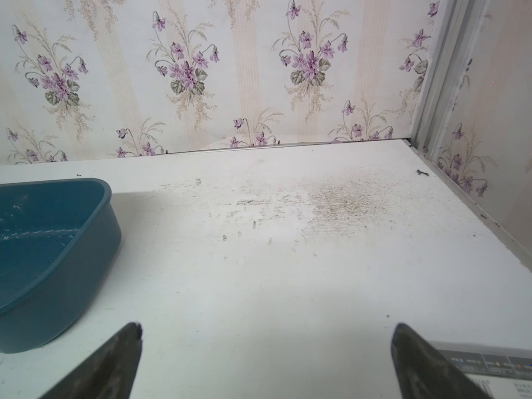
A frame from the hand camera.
After a 4.8 inches push forward along its pointing axis, is the end effector still shy of the storage box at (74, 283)? (yes/no)
No.
Left or right of the claw is the storage box?
Left.
